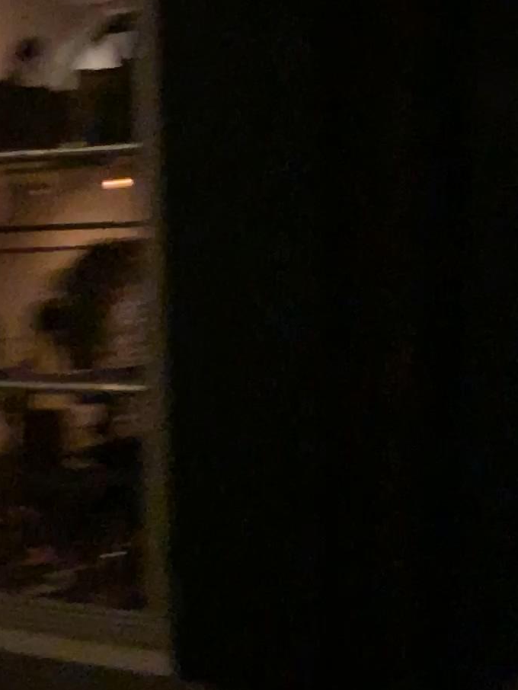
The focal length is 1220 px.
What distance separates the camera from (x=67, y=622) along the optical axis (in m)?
2.58

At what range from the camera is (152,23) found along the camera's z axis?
2.25m

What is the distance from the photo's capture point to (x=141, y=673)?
2.37 metres

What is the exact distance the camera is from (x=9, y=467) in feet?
9.44

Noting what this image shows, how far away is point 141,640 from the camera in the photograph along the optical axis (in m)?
2.45
